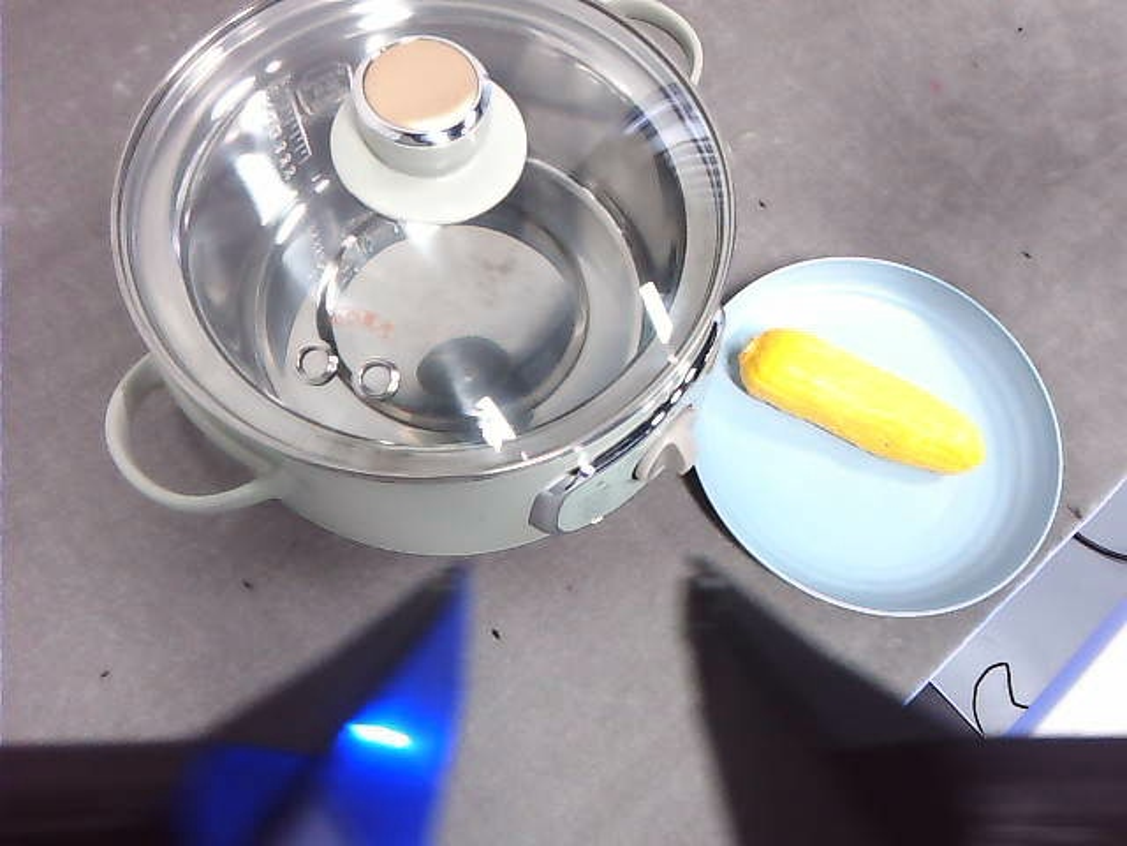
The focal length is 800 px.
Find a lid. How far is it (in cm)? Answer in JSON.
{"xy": [361, 333], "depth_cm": 39.8}
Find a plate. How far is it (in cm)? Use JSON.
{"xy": [874, 536], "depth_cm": 42.3}
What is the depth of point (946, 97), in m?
0.53
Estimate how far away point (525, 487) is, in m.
0.30
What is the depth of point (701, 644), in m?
0.12
